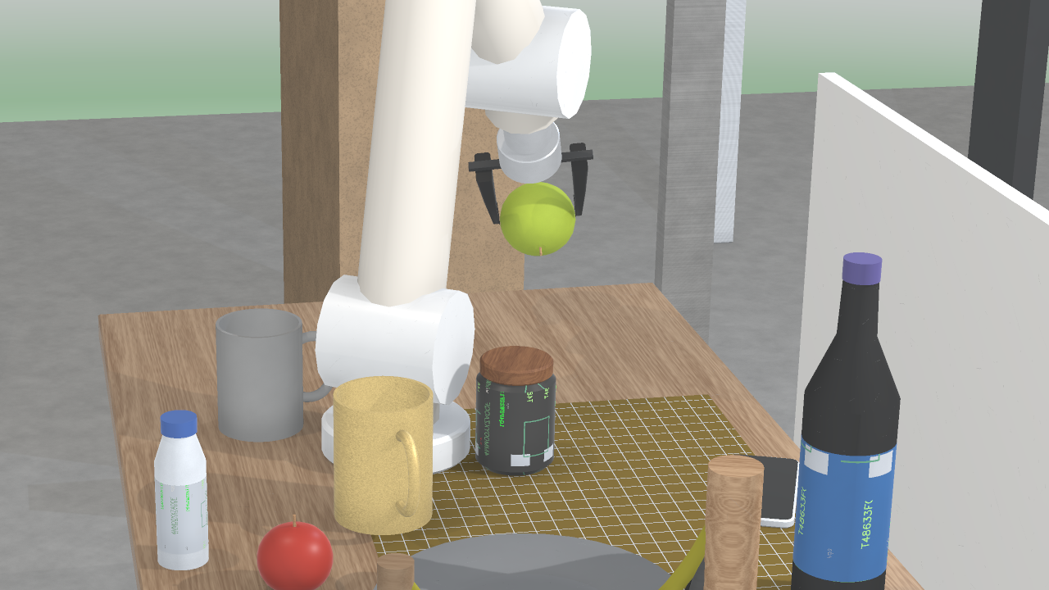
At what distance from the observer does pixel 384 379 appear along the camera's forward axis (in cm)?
195.0

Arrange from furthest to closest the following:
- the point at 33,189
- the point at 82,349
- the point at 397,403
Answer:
1. the point at 33,189
2. the point at 82,349
3. the point at 397,403

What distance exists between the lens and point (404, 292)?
2.00m

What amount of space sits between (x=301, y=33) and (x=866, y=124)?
71.92 inches

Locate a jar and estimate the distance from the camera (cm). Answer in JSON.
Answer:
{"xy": [515, 410], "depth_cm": 200.6}

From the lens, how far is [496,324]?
242.1 cm

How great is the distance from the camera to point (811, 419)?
172.8cm

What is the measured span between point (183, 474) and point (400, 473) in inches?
7.62

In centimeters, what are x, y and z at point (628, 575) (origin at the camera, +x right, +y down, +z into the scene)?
(8.7, 23.3, 181.9)

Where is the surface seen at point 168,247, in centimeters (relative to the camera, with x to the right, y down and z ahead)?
(-83.9, -11.1, 515.1)

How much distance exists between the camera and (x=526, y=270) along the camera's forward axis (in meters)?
5.05

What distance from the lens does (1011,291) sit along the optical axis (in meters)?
2.08

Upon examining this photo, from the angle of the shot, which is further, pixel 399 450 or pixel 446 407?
pixel 446 407

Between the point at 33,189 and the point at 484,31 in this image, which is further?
the point at 33,189

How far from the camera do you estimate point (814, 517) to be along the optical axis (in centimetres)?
174.7

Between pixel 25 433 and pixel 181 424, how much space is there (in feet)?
7.83

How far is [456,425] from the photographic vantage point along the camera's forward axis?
205.4cm

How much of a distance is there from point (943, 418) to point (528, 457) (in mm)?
485
